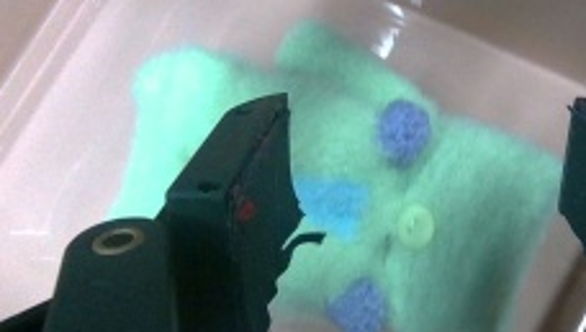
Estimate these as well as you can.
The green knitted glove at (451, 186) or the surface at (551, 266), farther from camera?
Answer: The more distant is the surface at (551, 266).
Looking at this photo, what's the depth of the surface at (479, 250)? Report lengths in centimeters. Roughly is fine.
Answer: Looks like 13 centimeters.
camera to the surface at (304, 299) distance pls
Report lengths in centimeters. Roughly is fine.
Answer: 15 centimeters, roughly.
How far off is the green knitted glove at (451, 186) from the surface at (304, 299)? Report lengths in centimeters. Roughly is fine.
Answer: Roughly 5 centimeters.
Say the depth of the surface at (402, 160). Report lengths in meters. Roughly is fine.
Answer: Approximately 0.14 meters.
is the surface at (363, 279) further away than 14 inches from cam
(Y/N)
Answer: N
